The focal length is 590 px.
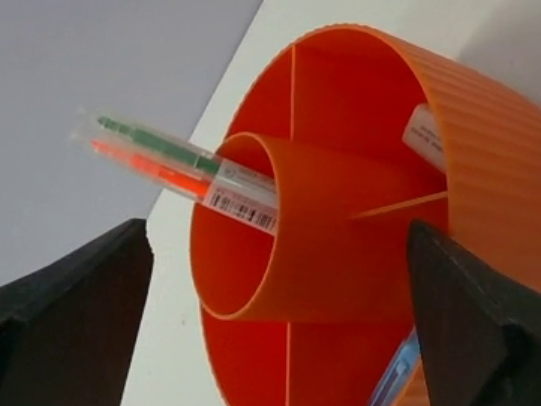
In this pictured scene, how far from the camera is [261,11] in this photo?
46.4 centimetres

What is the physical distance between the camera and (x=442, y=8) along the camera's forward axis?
29.1 centimetres

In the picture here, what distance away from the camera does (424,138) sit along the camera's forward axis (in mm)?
208

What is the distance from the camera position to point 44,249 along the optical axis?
60.8cm

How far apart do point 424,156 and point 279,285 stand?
0.074 metres

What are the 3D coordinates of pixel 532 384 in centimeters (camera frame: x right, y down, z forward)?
(3.1, 2.1, 6.9)

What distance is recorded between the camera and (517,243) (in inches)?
6.23

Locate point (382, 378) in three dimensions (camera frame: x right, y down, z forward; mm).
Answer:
(37, 58, 197)

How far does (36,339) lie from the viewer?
3.56 inches

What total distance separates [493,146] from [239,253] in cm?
10.0

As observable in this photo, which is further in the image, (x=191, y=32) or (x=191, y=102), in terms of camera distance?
(x=191, y=102)

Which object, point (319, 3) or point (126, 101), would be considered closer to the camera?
point (319, 3)

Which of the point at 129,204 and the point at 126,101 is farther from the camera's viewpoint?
the point at 129,204

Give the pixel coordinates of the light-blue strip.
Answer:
[394, 375]

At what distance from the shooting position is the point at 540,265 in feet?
0.537

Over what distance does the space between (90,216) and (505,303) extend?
54.4 centimetres

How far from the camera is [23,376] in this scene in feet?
0.284

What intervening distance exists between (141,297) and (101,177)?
43.3cm
